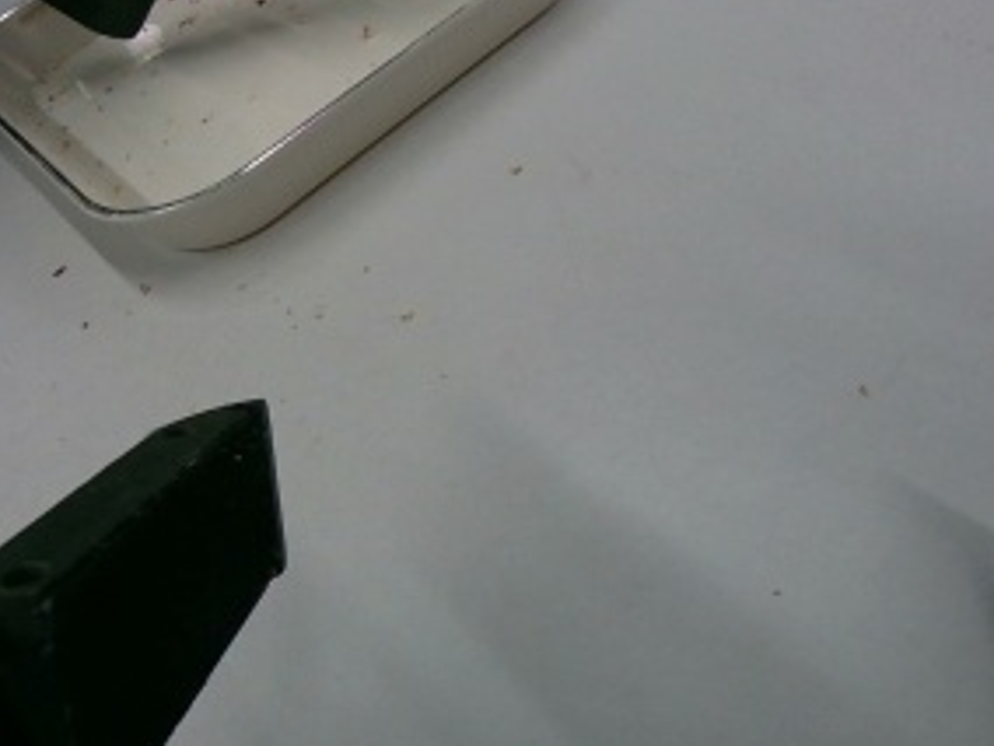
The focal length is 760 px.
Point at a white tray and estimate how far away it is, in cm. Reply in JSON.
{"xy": [173, 131], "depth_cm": 20.7}
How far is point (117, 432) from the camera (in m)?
0.151
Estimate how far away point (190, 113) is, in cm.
21.0
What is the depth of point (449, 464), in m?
0.131
